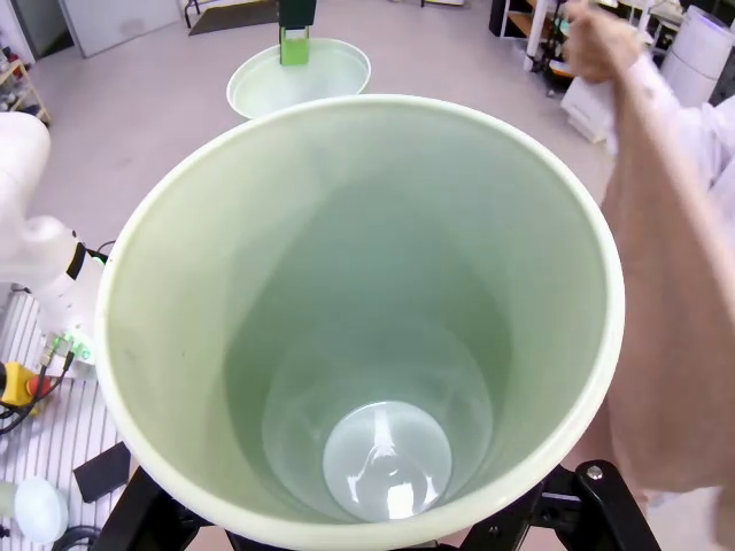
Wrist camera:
Prompt: Distance, the surface at (169,86) to the surface at (54,101)? Measure in m.
Response: 1.21 m

Prompt: depth of the surface at (114,224)
Measure in m.
Response: 1.70 m

Prompt: Please verify whether the lens is less than 4.6 m from the surface at (169,86).
Response: Yes

Prompt: What's the depth to the surface at (182,21)? Measure in m.
Response: 2.97 m

Prompt: I want the one farther from the camera, the surface at (92,285) or the surface at (186,134).
Response: The surface at (186,134)

Prompt: i need the depth for the surface at (54,101)
Measure in m.
Response: 2.40 m

Prompt: Is the surface at (53,307) more distant from the camera than 0.8 m?
Response: No

